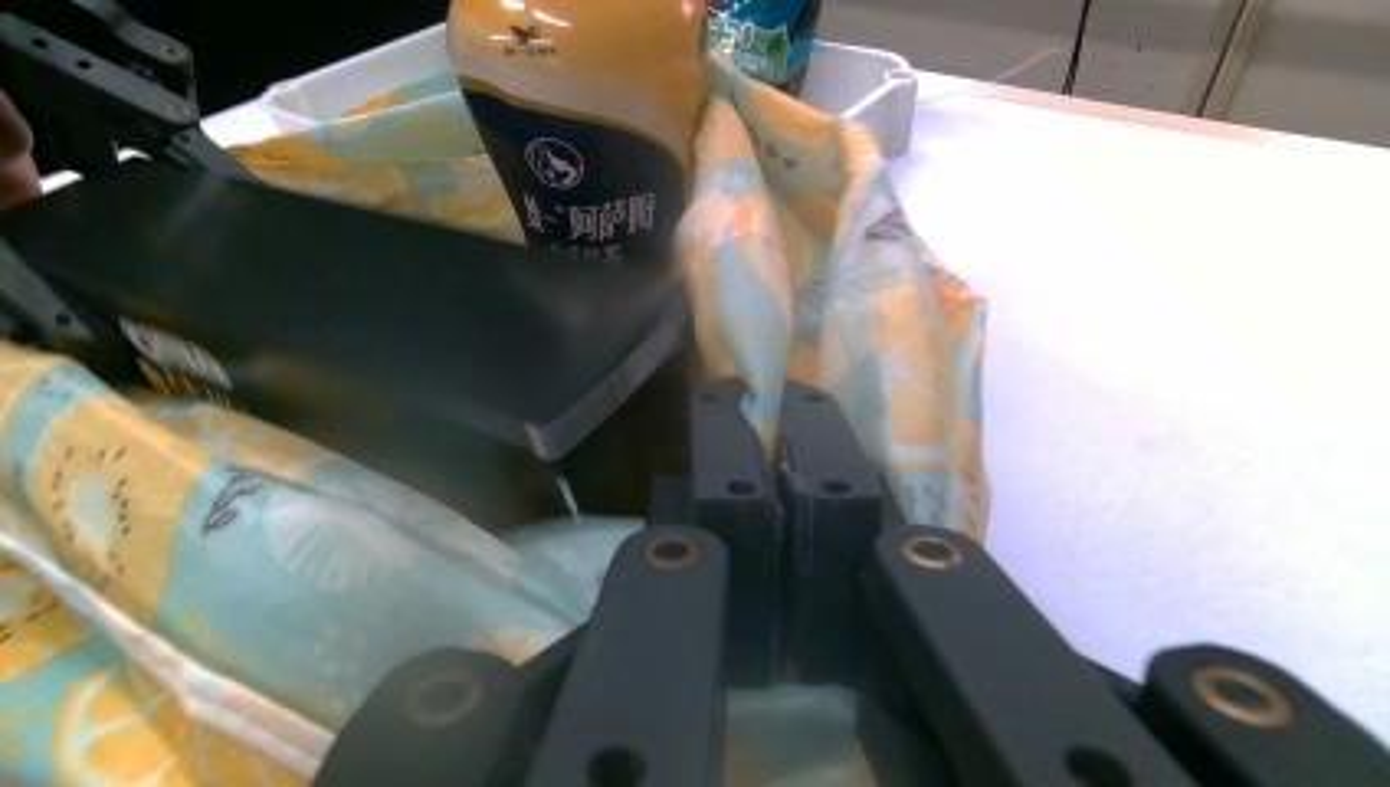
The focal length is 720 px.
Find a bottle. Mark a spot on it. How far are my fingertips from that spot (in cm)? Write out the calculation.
Where the fingertips would meet: pixel (750, 434), depth ≈ 11.2 cm
Bottle: pixel (581, 70), depth ≈ 14.4 cm
Ahead = object depth − fingertip depth = 14.4 − 11.2 = 3.2 cm
Right of the fingertips ≈ -3.1 cm
Down from the fingertips ≈ -7.2 cm
Distance = √(ahead² + right² + down²) = √(3.2² + (-3.1)² + (-7.2)²) = 8.5 cm
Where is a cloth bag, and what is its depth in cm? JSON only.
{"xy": [234, 575], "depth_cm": 9.1}
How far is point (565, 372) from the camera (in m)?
0.099
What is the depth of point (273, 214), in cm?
16.9
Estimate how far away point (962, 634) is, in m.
0.060
